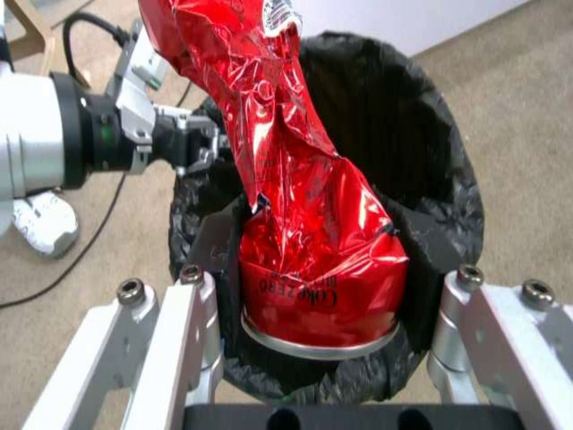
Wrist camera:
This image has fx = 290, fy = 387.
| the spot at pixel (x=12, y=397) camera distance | 58.7 cm |
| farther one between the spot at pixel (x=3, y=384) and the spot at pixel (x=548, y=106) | The spot at pixel (x=548, y=106) |
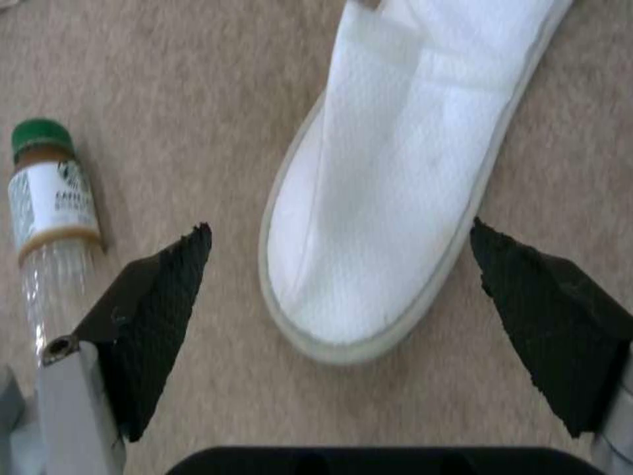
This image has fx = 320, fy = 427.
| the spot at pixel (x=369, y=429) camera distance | 19.0 cm |
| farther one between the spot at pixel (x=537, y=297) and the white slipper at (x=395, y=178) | The white slipper at (x=395, y=178) |
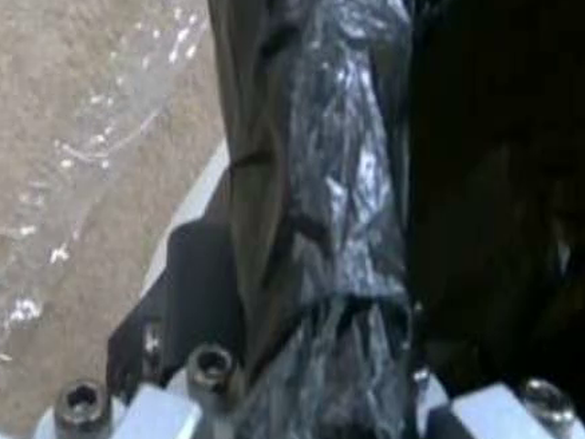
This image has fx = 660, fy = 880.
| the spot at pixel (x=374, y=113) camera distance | 9.8 cm |
